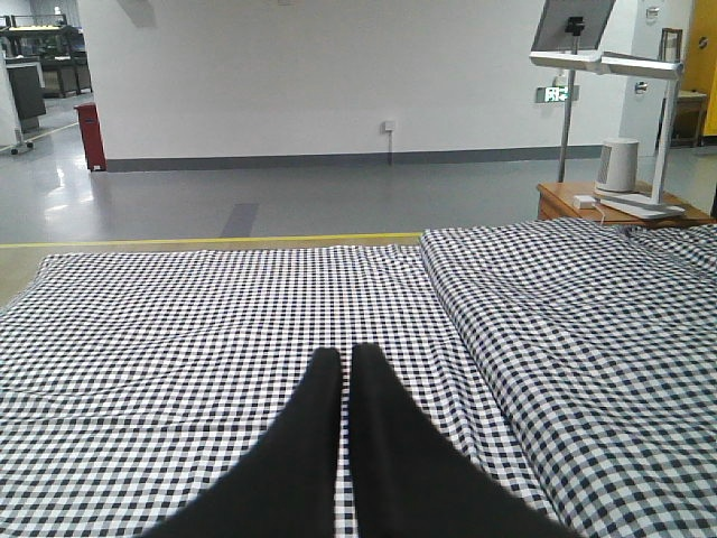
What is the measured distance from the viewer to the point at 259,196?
3927 mm

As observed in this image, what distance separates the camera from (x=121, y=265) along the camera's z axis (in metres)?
1.46

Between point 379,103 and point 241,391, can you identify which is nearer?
point 241,391

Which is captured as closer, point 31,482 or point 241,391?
point 31,482

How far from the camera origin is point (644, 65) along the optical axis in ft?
4.80

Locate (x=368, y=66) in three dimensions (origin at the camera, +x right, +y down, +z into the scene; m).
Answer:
(0.175, -1.453, 4.508)

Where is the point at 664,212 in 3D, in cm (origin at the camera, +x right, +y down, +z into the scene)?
(96.5, -10.2, 169.9)

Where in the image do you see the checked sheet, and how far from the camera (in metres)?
(169, 325), 1.139 metres

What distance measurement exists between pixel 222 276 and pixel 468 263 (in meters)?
0.60

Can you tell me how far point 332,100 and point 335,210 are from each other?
4.570 ft

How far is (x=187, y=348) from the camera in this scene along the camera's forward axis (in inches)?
41.31

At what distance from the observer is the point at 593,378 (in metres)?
0.80

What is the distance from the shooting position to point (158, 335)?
1.10 metres

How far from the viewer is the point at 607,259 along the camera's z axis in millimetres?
1172

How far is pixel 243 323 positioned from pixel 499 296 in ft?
1.68

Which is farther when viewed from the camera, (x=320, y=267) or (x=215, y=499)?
(x=320, y=267)

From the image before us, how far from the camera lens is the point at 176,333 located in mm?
1105

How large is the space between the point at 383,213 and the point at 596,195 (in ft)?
5.67
